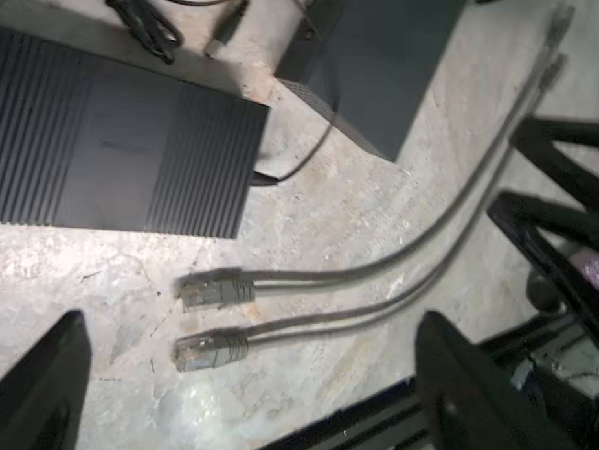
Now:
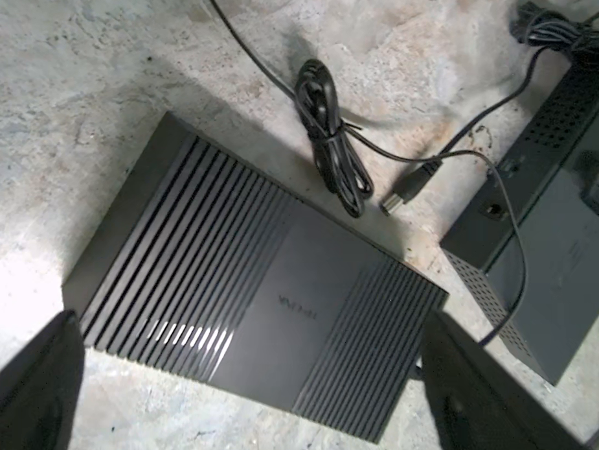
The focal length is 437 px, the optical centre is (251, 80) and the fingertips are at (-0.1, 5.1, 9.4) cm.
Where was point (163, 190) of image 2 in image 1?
out of view
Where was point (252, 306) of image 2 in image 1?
[76, 155]
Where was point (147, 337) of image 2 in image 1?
out of view
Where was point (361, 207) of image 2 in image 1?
[172, 55]
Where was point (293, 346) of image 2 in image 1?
[129, 180]
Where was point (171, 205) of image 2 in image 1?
out of view
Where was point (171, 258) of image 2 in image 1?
out of view
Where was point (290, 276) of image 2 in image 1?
[107, 124]
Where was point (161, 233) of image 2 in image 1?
out of view
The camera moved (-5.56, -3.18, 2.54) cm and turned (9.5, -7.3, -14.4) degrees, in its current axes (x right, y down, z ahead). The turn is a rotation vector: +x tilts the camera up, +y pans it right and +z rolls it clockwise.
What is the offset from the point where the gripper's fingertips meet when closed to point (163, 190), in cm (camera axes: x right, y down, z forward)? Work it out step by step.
Same point in image 1: out of view, so can't triangulate
Depth: about 13.0 cm
Right of the camera: about -2.6 cm
Down from the camera: about 3.0 cm
Offset = (right, down, depth) - fingertips = (-2.6, 3.0, 13.0) - (-0.1, 5.1, 9.4) = (-2.5, -2.1, 3.6) cm
Between the fingers? no
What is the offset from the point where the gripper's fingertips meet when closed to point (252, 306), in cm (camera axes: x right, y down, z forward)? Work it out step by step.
Same point in image 1: (76, 155)
Lens distortion: small
Without the rotation = (76, 155) rotated by (-9.5, 7.3, 14.4) degrees = (111, 187)
Disparity in x = 111 - 252 = -141 px
Pixels from centre = 111 - 251 = -140 px
Depth = (focal length * move right - pixels from centre * move ahead) / disparity = (437 * (-5.56) - (-140) * 2.54) / (-141) = (-2429.72 - (-355.6)) / (-141) = -2074.12 / (-141) = 14.7 cm
Right of the camera: about 0.1 cm
Down from the camera: about 7.1 cm
Offset = (right, down, depth) - fingertips = (0.1, 7.1, 14.7) - (-0.1, 5.1, 9.4) = (0.2, 2.0, 5.3) cm
Between the fingers? no
